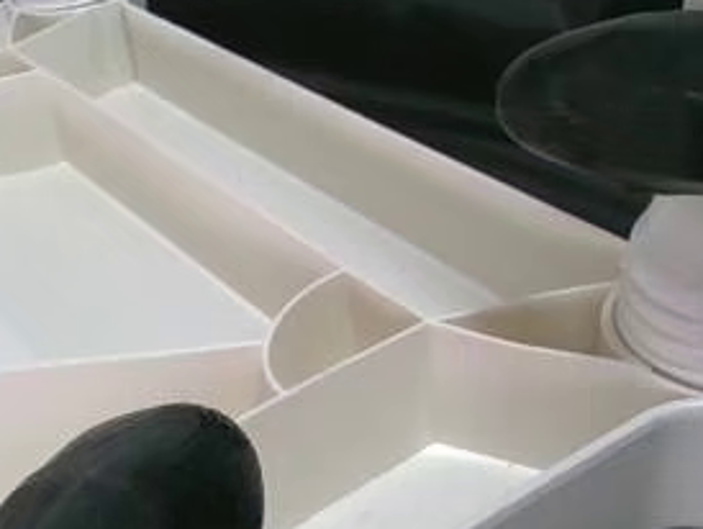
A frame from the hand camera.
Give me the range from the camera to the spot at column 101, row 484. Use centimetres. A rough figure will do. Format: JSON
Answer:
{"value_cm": 8}
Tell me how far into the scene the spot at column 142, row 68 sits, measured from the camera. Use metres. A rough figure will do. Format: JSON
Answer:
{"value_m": 0.32}
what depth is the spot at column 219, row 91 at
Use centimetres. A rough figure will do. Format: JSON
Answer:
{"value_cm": 29}
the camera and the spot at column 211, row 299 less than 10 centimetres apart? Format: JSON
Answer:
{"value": false}
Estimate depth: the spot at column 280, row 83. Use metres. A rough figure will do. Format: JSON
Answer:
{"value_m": 0.27}
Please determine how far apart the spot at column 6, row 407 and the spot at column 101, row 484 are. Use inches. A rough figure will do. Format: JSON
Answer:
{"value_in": 3}
